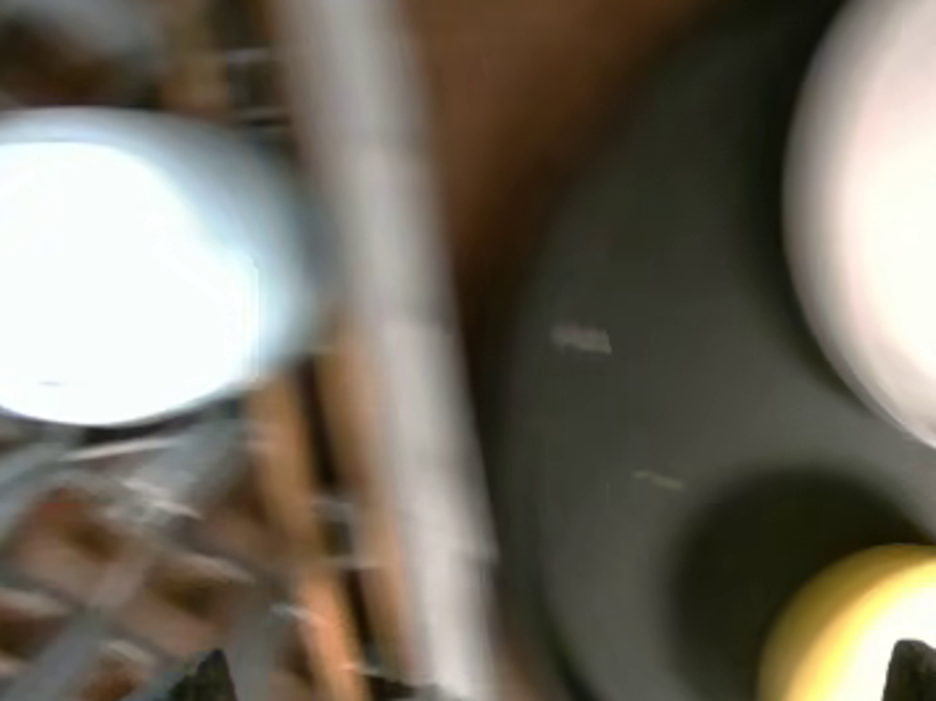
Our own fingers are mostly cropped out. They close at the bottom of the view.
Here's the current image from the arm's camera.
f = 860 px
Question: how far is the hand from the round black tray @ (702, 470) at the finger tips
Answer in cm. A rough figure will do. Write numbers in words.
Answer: Twenty centimetres.

